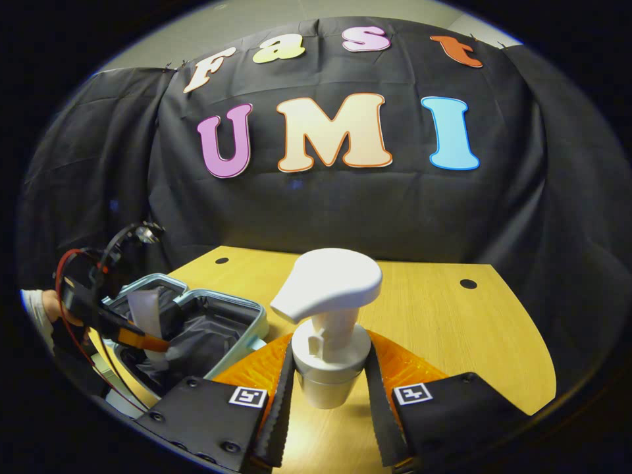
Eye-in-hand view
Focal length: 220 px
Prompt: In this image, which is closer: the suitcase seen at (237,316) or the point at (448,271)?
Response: The suitcase seen at (237,316) is the nearer one.

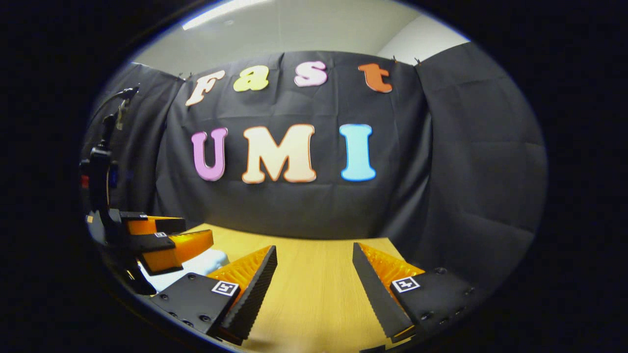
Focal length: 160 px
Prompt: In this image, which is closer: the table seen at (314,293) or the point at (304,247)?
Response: The table seen at (314,293) is the nearer one.

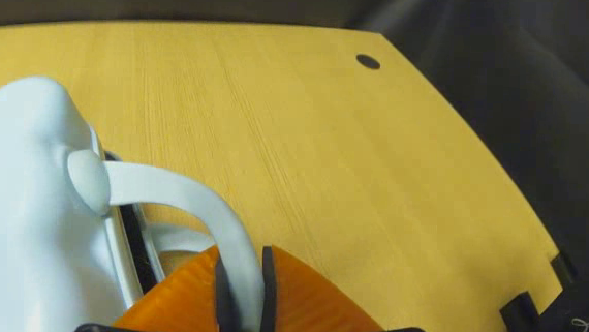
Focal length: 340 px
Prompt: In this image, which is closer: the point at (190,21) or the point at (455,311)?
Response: The point at (455,311) is the nearer one.

